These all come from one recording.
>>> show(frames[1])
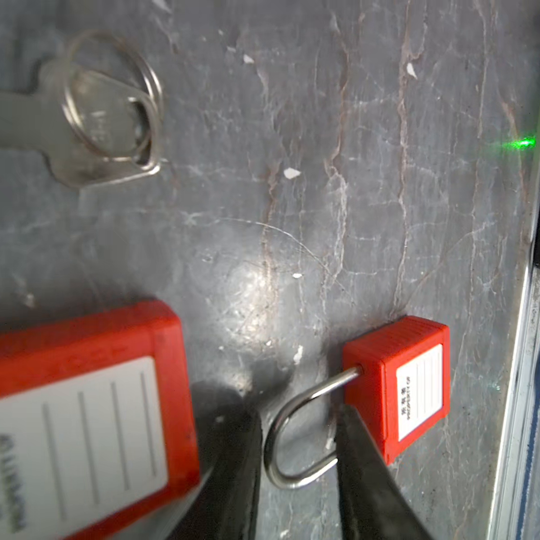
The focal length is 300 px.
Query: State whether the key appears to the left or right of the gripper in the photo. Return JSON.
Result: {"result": "left"}
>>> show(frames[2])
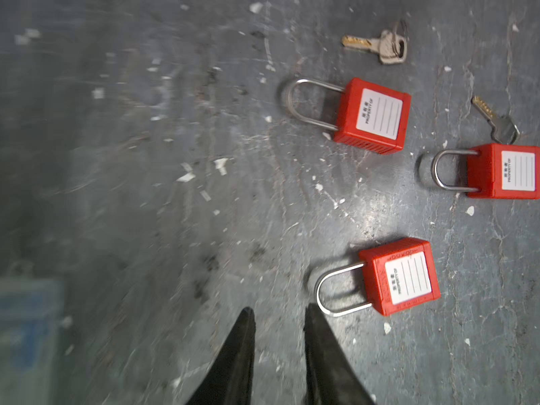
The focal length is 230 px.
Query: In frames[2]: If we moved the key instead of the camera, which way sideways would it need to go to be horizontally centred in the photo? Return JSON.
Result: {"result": "left"}
